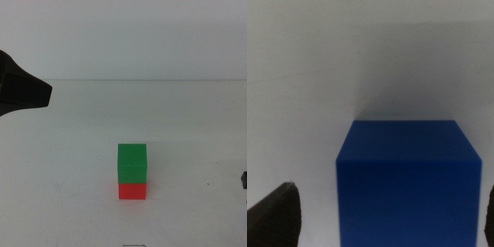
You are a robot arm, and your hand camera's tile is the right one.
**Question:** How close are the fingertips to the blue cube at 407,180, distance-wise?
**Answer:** Roughly 0.012m

